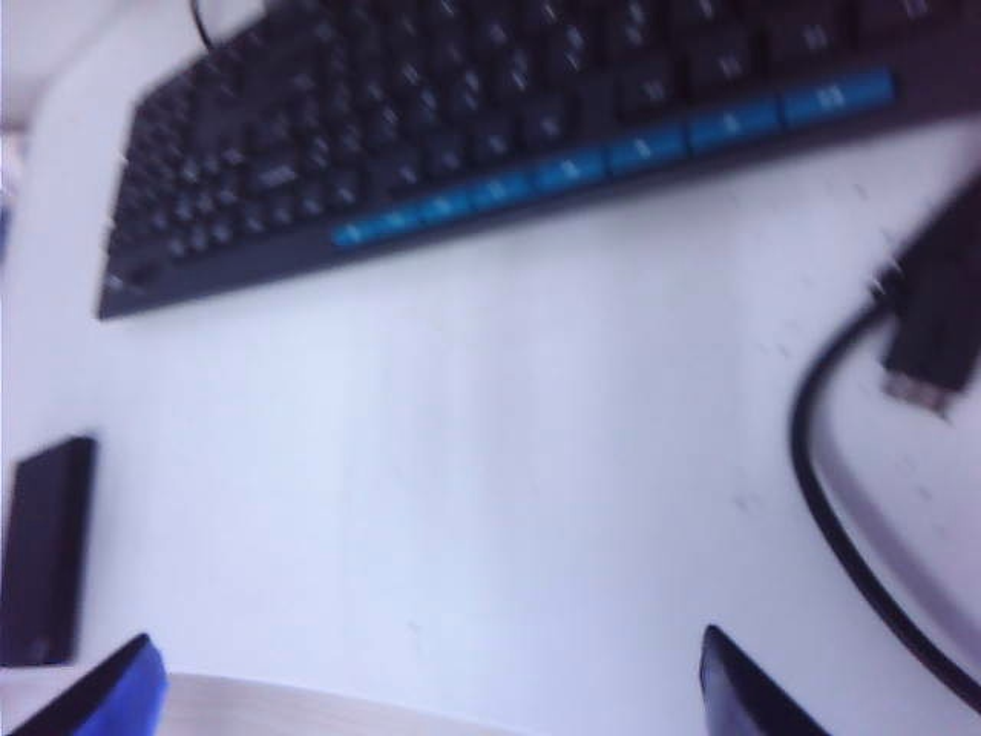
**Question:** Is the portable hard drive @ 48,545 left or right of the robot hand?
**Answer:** Left.

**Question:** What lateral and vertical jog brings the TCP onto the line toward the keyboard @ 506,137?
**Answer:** Right by 1 cm and up by 3 cm.

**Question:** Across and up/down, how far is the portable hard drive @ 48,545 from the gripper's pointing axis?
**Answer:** Left by 23 cm and down by 19 cm.

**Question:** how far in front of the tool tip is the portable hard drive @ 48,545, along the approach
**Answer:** 20 cm.

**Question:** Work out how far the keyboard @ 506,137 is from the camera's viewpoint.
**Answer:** 21 cm.

